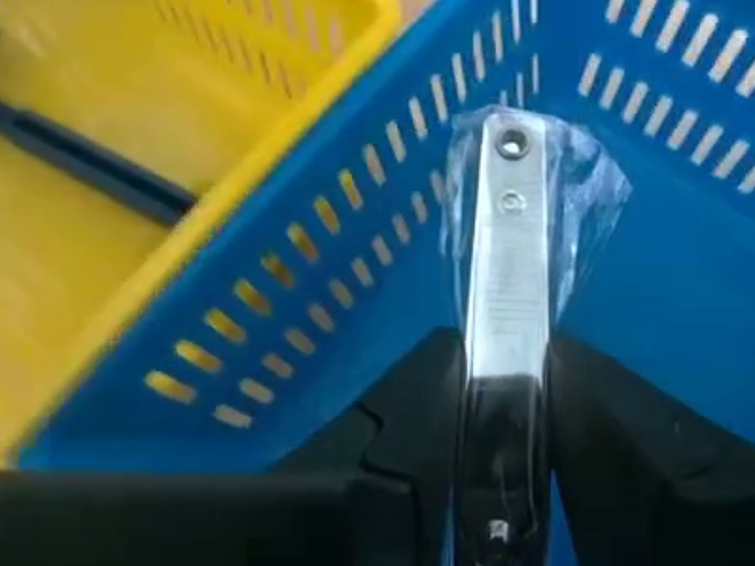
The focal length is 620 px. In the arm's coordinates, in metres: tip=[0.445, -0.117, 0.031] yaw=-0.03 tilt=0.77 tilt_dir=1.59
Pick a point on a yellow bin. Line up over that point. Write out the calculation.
Yellow bin: pixel (190, 31)
Going straight down, the gripper lands at: (512, 349)
Gap right in the picture ≈ -0.086 m
Gap up in the picture ≈ 0.097 m
Picture right, in the arm's axes = (cos(yaw), sin(yaw)) = (cos(-0.03), sin(-0.03)) = (1.000, -0.030)
Picture up, in the arm's axes = (-sin(yaw), cos(yaw)) = (0.030, 1.000)
Move = gap right × picture right + gap up × picture up = -0.086 × (1.000, -0.030) + 0.097 × (0.030, 1.000) = (-0.083, 0.100) m
New position = tip + move = (0.445, -0.117) + (-0.083, 0.100) = (0.362, -0.017) m
Length of the move = √((-0.083)² + 0.100²) = 0.130 m
Lined up to begin with (within 0.02 m)? 0.130 ≥ 0.02, so no
